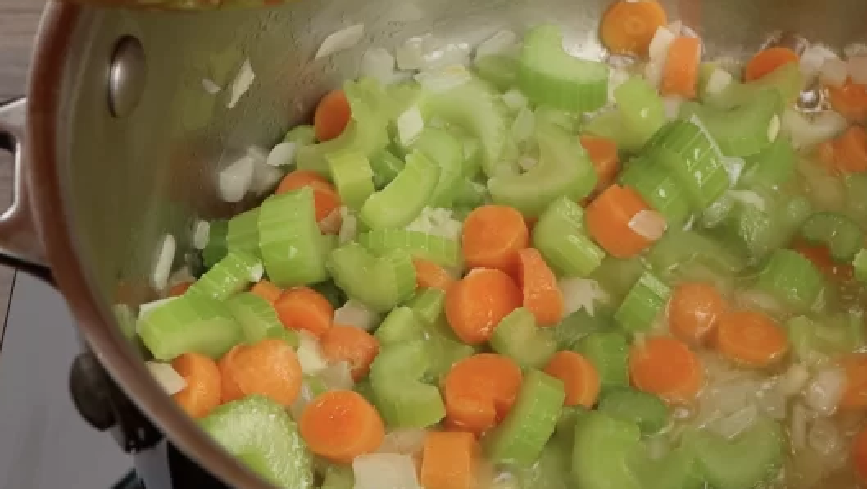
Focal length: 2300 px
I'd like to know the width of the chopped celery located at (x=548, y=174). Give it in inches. Best guess: 0.6in.
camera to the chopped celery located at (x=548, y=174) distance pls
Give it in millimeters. Around 479mm.
